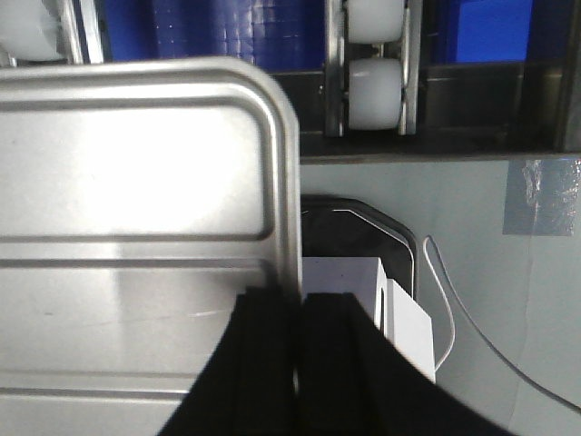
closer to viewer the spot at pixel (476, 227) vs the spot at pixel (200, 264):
spot at pixel (200, 264)
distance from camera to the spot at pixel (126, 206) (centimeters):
12
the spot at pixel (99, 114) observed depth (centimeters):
12
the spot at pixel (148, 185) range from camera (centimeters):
12
